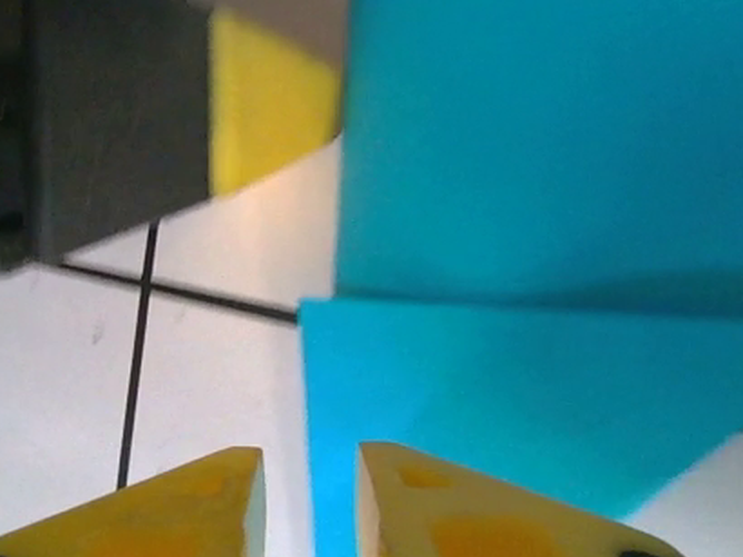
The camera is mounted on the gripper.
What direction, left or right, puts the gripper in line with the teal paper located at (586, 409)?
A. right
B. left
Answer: A. right
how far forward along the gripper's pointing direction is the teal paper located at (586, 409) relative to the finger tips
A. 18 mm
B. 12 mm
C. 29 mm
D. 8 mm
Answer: C. 29 mm
